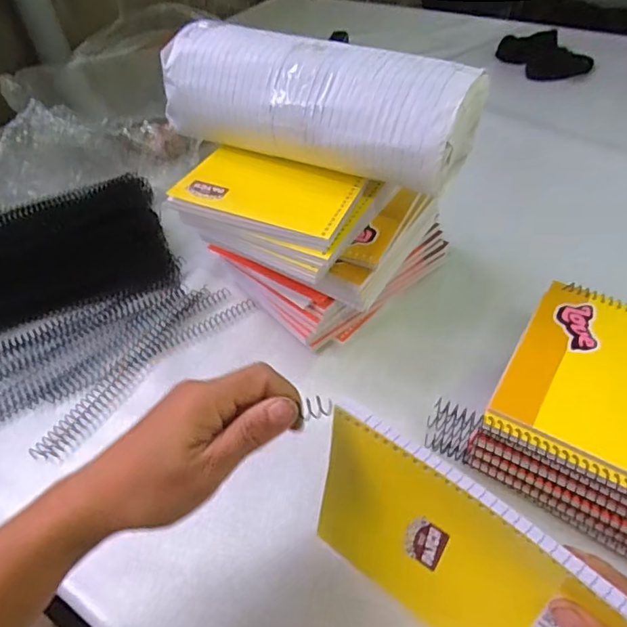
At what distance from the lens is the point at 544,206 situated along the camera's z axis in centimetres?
62.0

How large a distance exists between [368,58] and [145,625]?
0.43m

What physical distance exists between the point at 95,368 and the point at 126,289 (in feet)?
0.35

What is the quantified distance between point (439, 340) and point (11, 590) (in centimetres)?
38.1

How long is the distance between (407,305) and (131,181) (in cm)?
36.8

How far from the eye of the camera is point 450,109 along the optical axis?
351mm

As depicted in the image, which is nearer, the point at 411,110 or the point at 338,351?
the point at 411,110

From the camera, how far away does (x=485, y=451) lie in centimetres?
37.8

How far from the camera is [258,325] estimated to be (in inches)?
20.79

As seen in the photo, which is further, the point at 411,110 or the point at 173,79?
the point at 173,79

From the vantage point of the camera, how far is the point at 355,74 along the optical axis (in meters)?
0.38

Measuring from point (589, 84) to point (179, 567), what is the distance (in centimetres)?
96.3

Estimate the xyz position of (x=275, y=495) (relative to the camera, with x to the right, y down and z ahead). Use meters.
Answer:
(-0.030, 0.143, 0.401)

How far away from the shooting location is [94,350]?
1.677 feet

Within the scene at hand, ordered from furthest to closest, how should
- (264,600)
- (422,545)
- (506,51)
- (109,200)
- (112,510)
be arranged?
1. (506,51)
2. (109,200)
3. (264,600)
4. (422,545)
5. (112,510)

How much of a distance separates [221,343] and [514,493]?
29.7cm

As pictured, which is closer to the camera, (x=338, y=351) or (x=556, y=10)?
(x=338, y=351)

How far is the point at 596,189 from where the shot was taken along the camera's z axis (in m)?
0.61

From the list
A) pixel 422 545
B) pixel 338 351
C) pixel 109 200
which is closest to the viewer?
pixel 422 545

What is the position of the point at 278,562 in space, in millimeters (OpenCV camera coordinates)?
(-25, 180, 369)

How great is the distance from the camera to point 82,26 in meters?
1.01

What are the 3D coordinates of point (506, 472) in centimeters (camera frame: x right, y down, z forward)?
(14.2, 11.7, 37.6)

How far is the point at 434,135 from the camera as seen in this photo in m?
0.35
